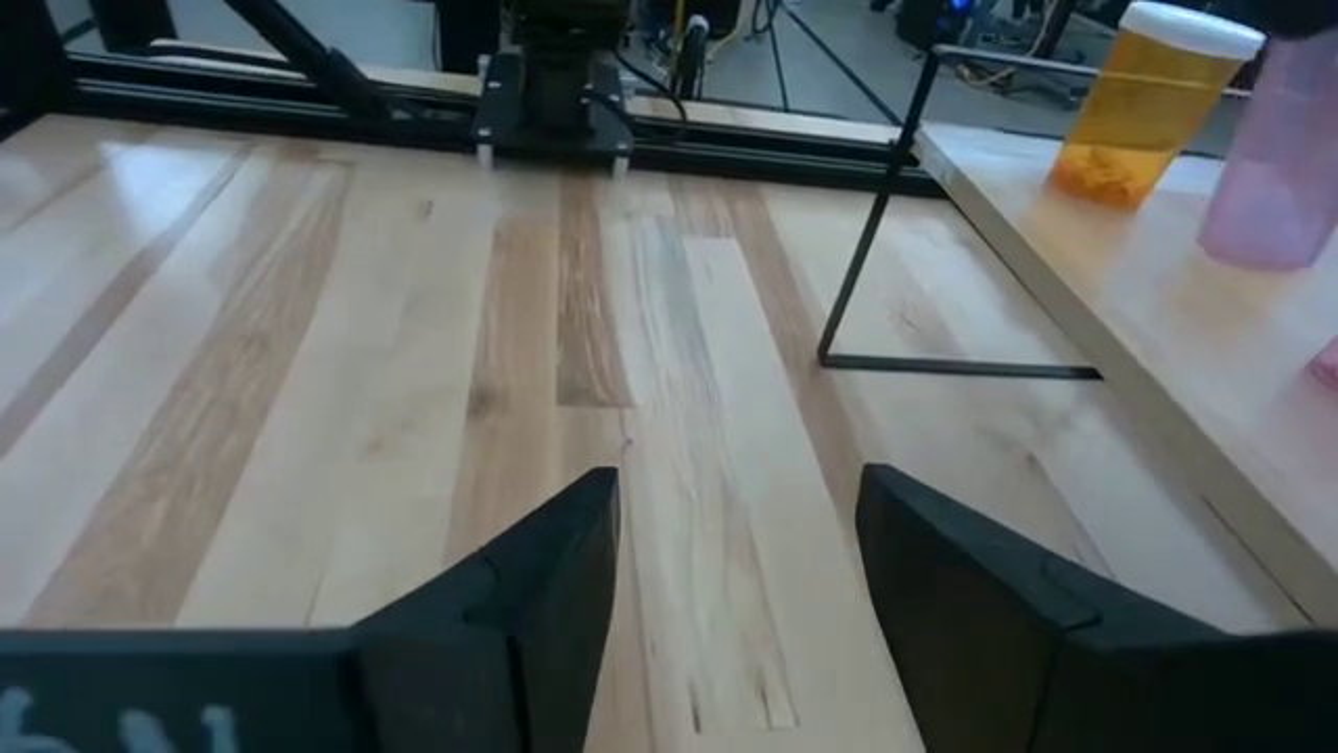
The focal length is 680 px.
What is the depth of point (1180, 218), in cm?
27.5
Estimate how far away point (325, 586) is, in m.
0.253
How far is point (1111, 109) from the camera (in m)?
0.258
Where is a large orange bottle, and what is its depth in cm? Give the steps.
Location: (1140, 95)
Opposite edges: (1096, 81), (1198, 129)
Apparent span = sqrt((1198 - 1096)**2 + (129 - 81)**2) = 113 px
Actual span ~ 4.1 cm
Distance from the camera = focal length * actual span / apparent span = 680 * 4.1 / 113 = 24.7 cm
